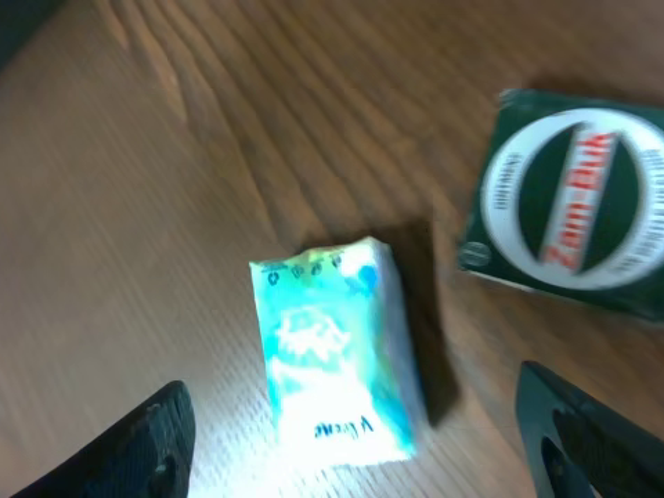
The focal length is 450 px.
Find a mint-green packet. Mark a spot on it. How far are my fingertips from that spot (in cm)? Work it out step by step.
Where the fingertips would meet: at (339, 411), depth ≈ 9.5 cm
Mint-green packet: at (339, 364), depth ≈ 14.8 cm
Forward = object depth - fingertip depth = 14.8 - 9.5 = 5.3 cm
Right of the fingertips ≈ 0.0 cm
Down from the fingertips ≈ 0.4 cm
Total distance = √(forward² + right² + down²) = √(5.3² + 0.0² + 0.4²) = 5.3 cm
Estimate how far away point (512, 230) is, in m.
0.143
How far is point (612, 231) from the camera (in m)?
0.133
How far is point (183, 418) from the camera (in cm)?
9.5
